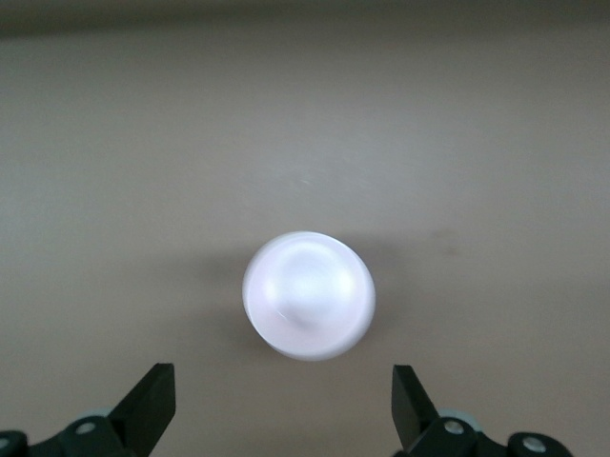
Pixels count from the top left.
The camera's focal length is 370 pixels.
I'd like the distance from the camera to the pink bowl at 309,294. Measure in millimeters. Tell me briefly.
In this image, the depth of the pink bowl at 309,294 is roughly 386 millimeters.
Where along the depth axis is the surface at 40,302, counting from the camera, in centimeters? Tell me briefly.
The z-distance from the camera to the surface at 40,302 is 39.1 centimeters.
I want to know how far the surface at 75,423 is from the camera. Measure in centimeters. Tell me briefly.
The range from the camera to the surface at 75,423 is 10.4 centimeters.
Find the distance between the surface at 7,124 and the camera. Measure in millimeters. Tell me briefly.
The camera is separated from the surface at 7,124 by 383 millimeters.
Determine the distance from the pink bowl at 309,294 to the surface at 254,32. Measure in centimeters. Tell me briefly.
As the crow flies, the pink bowl at 309,294 to the surface at 254,32 is 27.6 centimeters.
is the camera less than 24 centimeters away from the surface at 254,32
no
